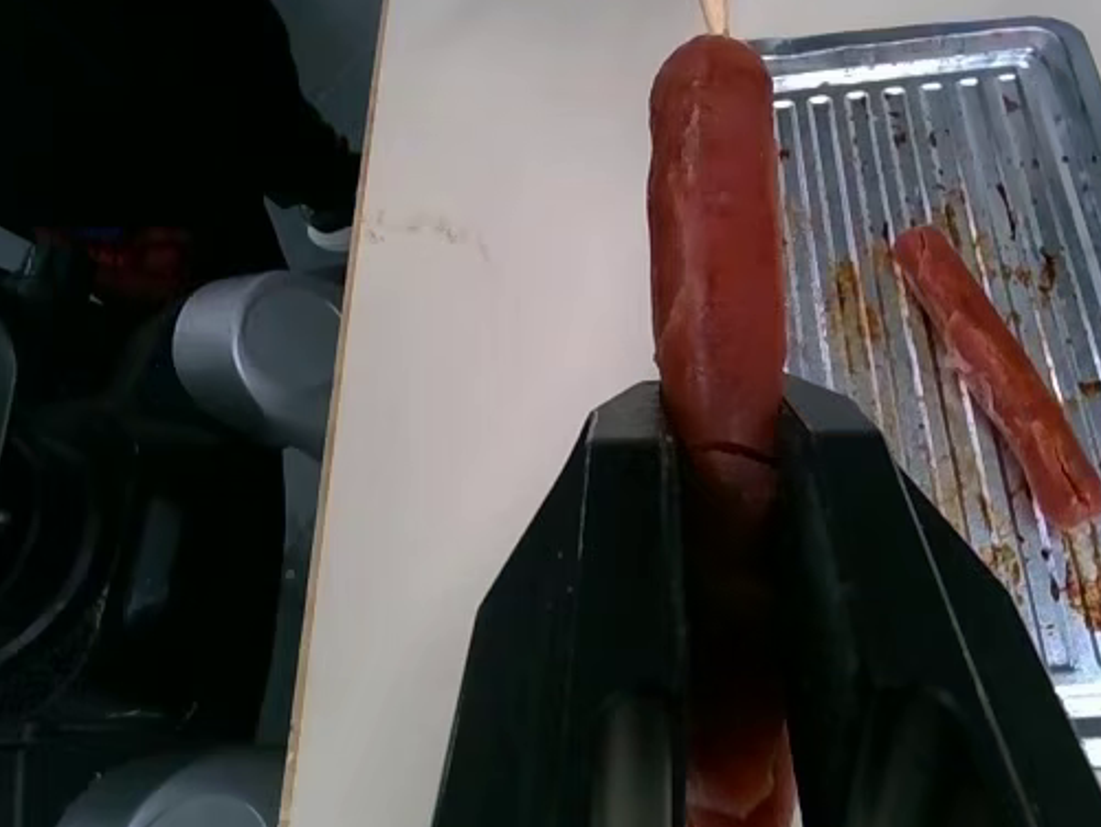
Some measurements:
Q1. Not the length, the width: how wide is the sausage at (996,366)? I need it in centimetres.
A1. Roughly 1.7 centimetres.

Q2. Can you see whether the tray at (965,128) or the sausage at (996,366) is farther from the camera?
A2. The tray is farther.

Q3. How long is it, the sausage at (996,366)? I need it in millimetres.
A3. Looks like 90 millimetres.

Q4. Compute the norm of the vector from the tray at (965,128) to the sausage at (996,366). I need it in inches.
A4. My estimate is 3.5 inches.

